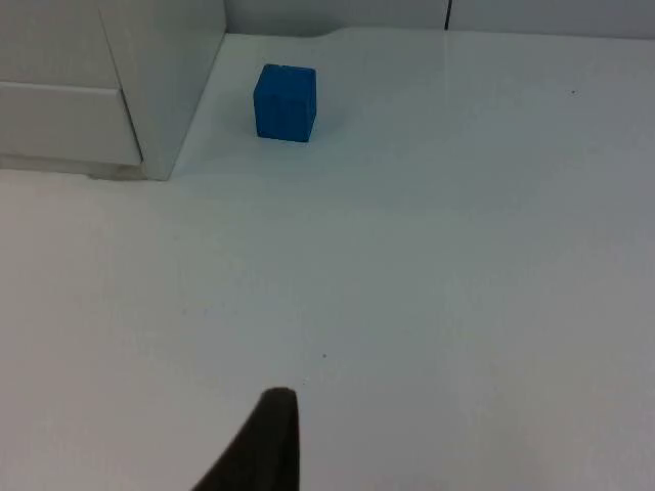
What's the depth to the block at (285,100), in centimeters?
57.0 centimeters
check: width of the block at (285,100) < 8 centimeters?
yes
